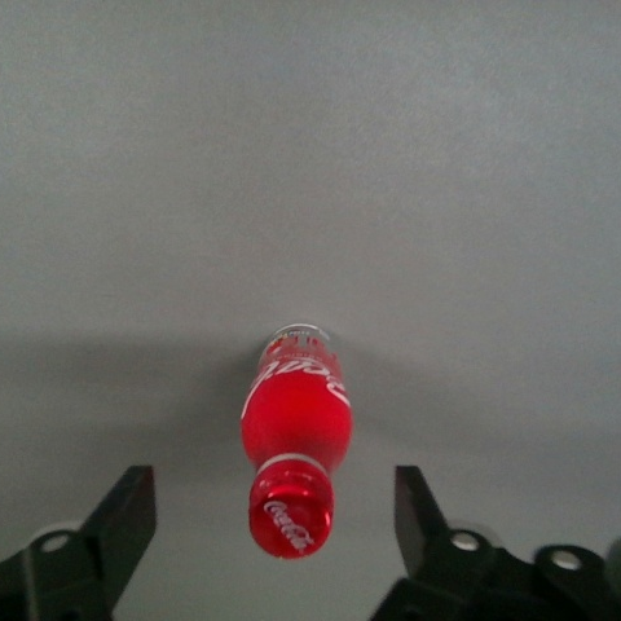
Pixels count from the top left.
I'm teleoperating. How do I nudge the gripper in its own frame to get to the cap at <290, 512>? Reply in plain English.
0.7 centimeters right, 1.6 centimeters down and 1.0 centimeters forward from the fingertips.
